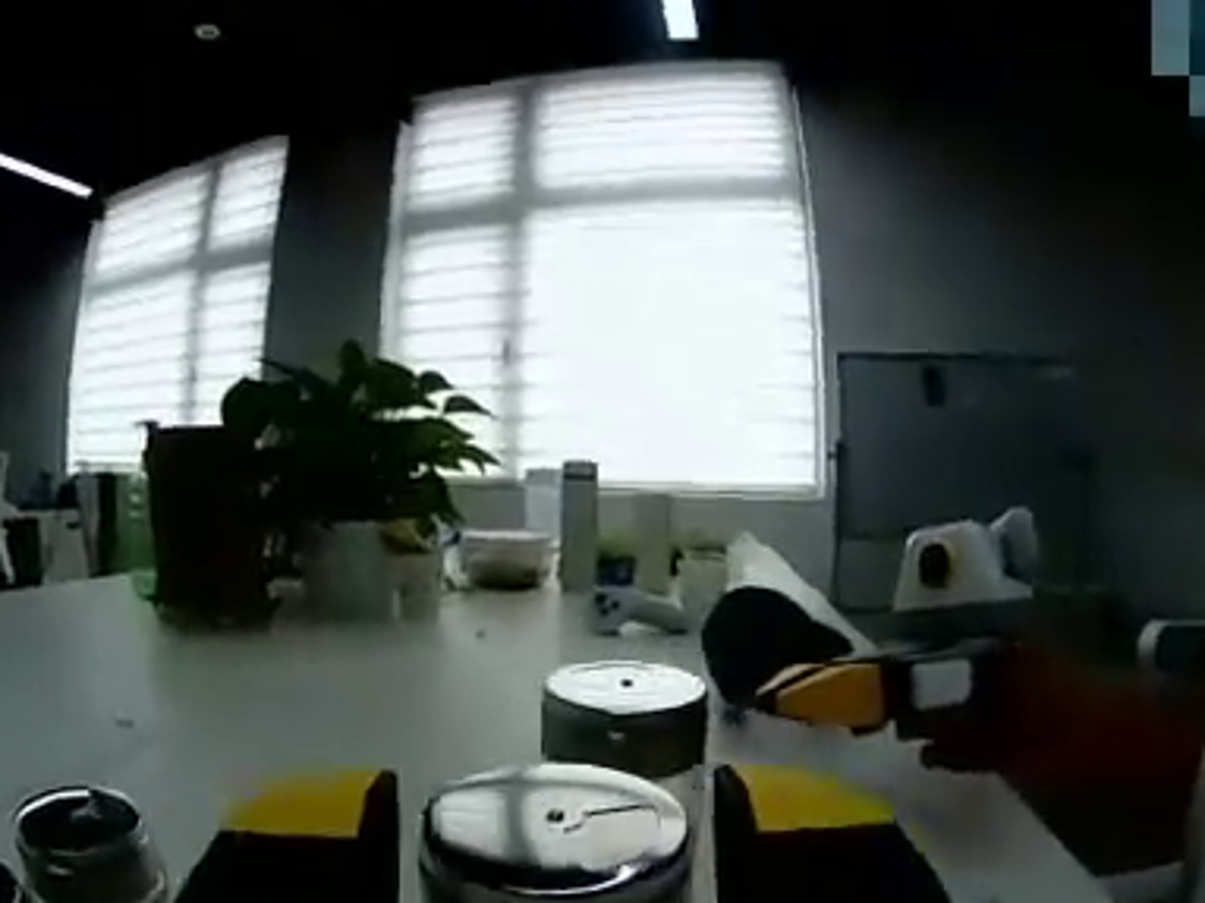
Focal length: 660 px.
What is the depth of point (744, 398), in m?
2.356
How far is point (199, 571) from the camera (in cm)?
83.9
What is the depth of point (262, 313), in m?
2.950
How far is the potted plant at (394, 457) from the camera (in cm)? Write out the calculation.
Actual size ~ 30.2 cm
Endpoints: (268, 516), (465, 425)
Apparent size = sqrt((465 - 268)**2 + (516 - 425)**2) = 217 px
Distance from the camera = focal length * actual size / apparent size = 660 * 30.2 / 217 = 91.9 cm
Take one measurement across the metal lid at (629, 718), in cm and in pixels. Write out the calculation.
Actual size ~ 5.1 cm
Endpoints: (545, 718), (706, 718)
Apparent size = 706 - 545 = 161 px
